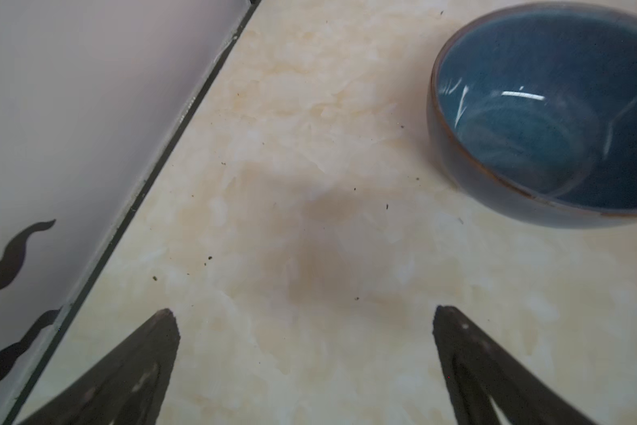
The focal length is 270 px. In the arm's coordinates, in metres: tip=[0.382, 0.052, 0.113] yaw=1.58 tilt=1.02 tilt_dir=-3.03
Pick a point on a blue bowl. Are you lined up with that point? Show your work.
Blue bowl: pixel (558, 95)
Going straight down, the gripper lands at: (326, 337)
Offset right in the image: about 0.174 m
Offset up in the image: about 0.136 m
Image right, in the arm's axes = (cos(yaw), sin(yaw)) = (cos(1.58), sin(1.58)) = (-0.009, 1.000)
Image up, in the arm's axes = (-sin(yaw), cos(yaw)) = (-1.000, -0.009)
Move = offset right * image right + offset up * image up = 0.174 * (-0.009, 1.000) + 0.136 * (-1.000, -0.009) = (-0.138, 0.173) m
Target = tip + move = (0.382, 0.052) + (-0.138, 0.173) = (0.244, 0.225) m
Length of the move = sqrt((-0.138)^2 + 0.173^2) = 0.221 m
Lined up (within 0.02 m)? 0.221 >= 0.02, so no
